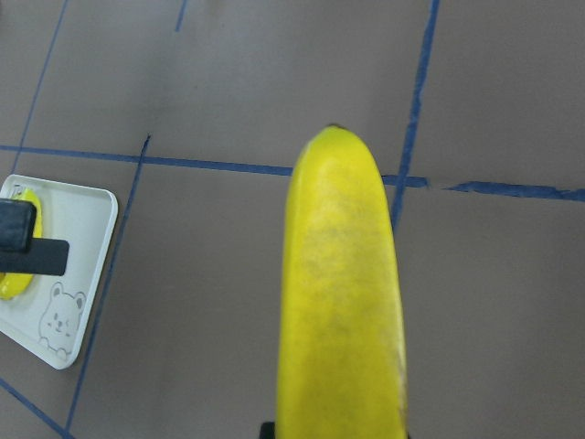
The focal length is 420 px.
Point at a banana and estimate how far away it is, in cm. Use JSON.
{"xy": [342, 357], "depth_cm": 11.2}
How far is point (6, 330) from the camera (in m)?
0.719
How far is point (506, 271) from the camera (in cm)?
33.8
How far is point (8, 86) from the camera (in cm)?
95.8
